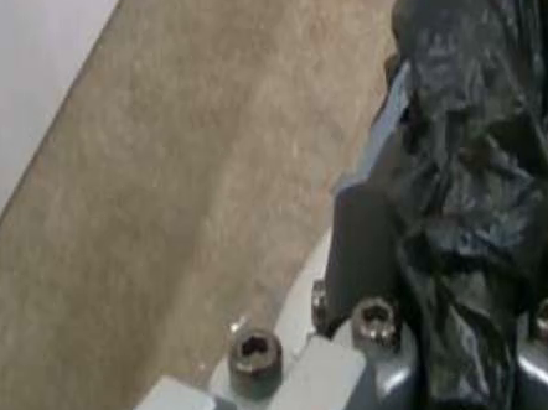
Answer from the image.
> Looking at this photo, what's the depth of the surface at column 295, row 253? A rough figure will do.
53 centimetres
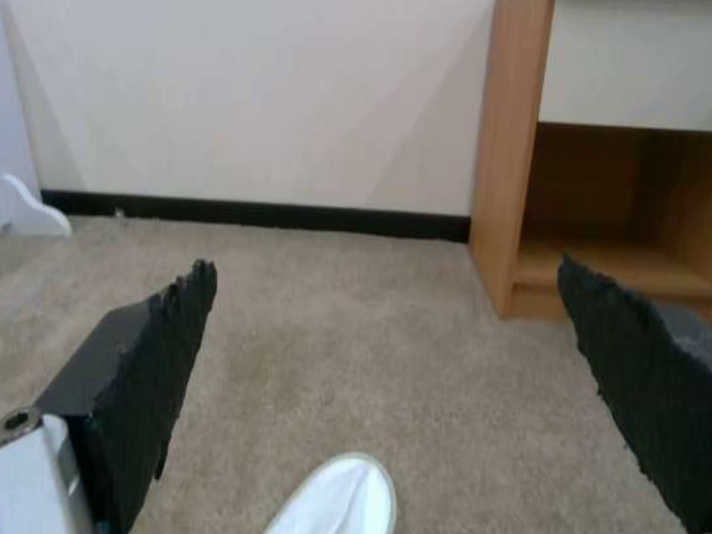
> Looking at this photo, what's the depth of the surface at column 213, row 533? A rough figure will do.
43 centimetres
